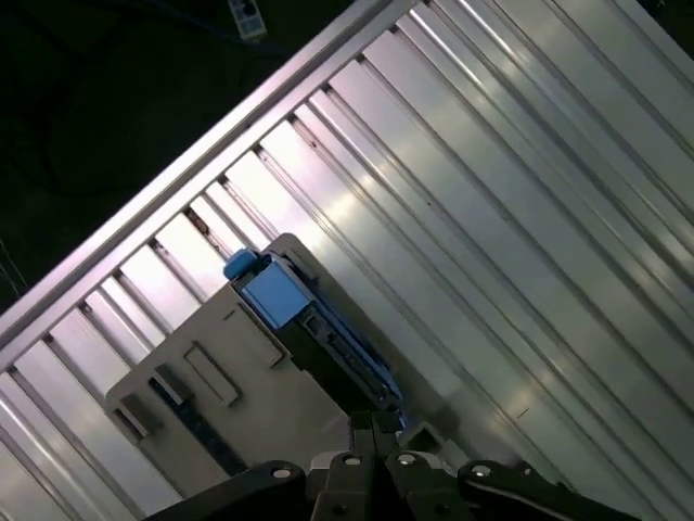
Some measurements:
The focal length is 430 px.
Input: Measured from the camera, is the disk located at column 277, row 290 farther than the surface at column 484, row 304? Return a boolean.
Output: false
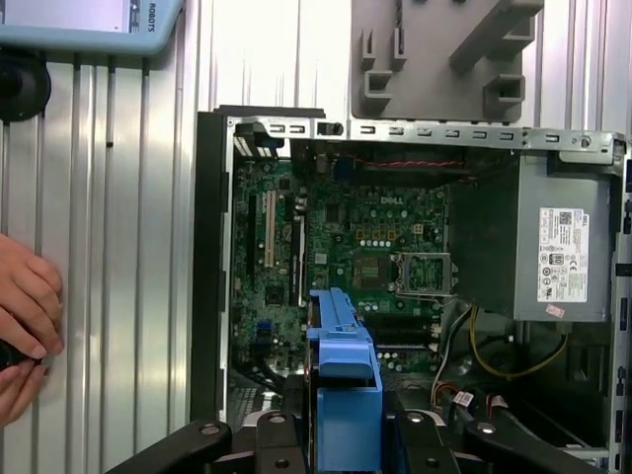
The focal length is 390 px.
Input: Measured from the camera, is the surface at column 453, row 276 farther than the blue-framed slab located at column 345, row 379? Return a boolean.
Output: true
